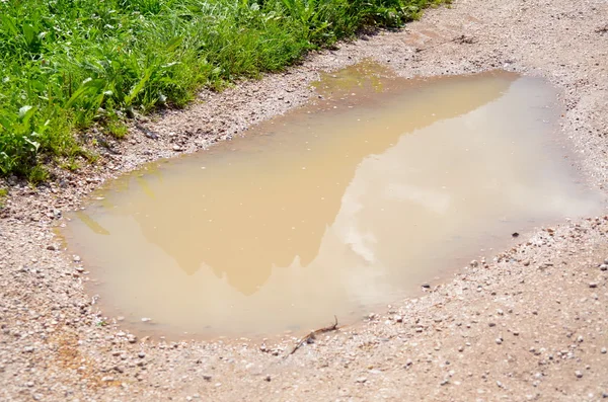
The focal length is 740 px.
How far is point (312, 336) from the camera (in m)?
4.617
